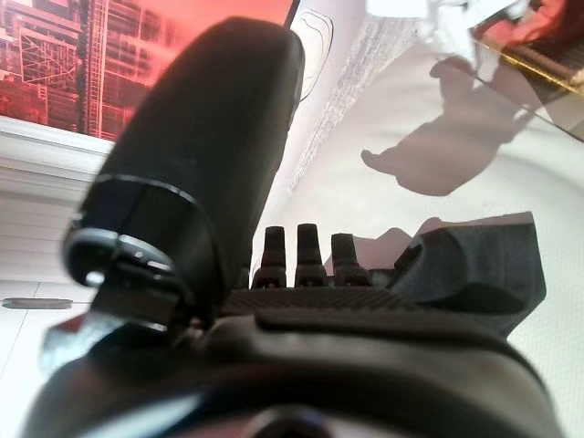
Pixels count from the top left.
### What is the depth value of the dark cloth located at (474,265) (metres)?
0.236

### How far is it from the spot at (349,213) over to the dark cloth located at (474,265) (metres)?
0.183

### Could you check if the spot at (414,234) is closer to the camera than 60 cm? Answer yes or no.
Yes

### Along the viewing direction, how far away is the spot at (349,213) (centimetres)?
40.4

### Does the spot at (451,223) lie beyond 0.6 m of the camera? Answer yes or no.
No

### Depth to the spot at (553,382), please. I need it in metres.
0.192

